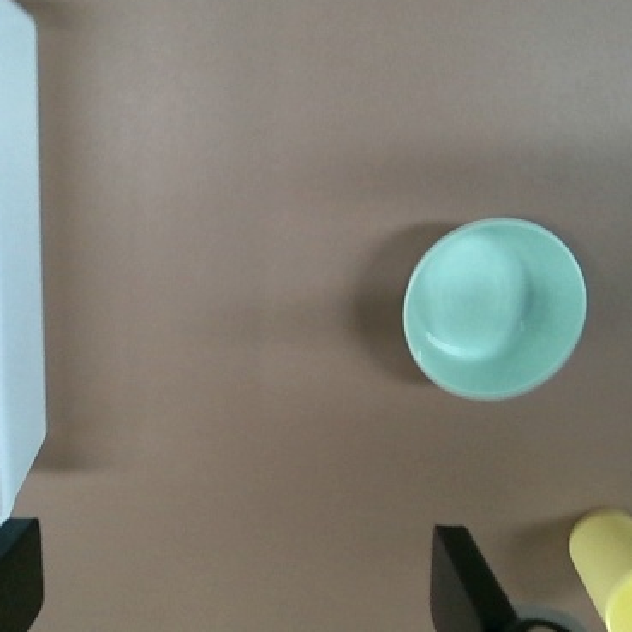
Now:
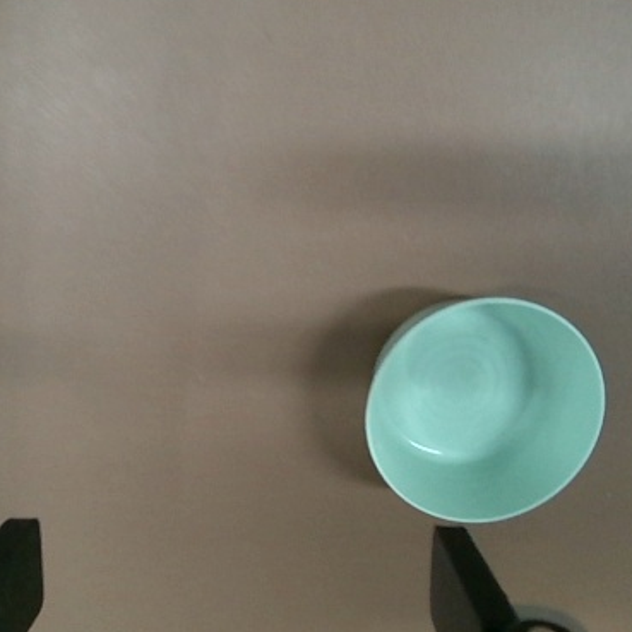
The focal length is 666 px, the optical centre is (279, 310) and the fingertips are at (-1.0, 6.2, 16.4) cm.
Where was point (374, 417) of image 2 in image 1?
[410, 324]
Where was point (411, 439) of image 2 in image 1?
[440, 341]
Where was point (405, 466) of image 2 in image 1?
[436, 359]
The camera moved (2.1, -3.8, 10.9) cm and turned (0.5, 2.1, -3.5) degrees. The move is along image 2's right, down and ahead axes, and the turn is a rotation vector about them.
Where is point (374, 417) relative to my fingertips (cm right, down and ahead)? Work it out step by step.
Match in image 1: (410, 324)
Lens distortion: small
Corrected for the turn = (410, 324) rotated by (-0.5, -2.1, 3.5) degrees = (384, 337)
Disparity in y = 337 − 417 = -80 px
Pixels from centre = 337 − 310 = 27 px
Depth = (focal length × move down − pixels from centre × move ahead) / disparity = (666 × (-3.8) − 27 × 10.9) / (-80) = (-2530.8 − 294.3) / (-80) = -2825.1 / (-80) = 35.3 cm
Right of the camera = (x − centre x) × depth / focal length = (374 − 279) × 35.3 / 666 = 5.0 cm
Down from the camera = (y − centre y) × depth / focal length = (417 − 310) × 35.3 / 666 = 5.7 cm
Offset = (right, down, depth) − fingertips = (5.0, 5.7, 35.3) − (-1.0, 6.2, 16.4) = (6.0, -0.5, 18.9) cm
Between the fingers? no
